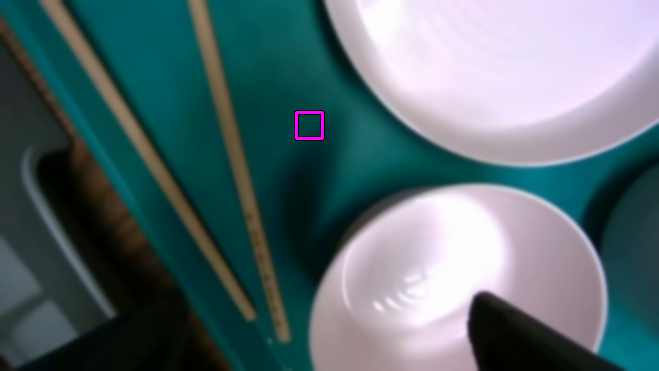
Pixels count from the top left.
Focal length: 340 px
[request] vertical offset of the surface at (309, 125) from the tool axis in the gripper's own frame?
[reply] Up 2.9cm.
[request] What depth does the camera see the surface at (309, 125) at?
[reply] 15.6cm.
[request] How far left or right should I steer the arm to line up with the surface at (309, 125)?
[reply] Left 0.9cm.
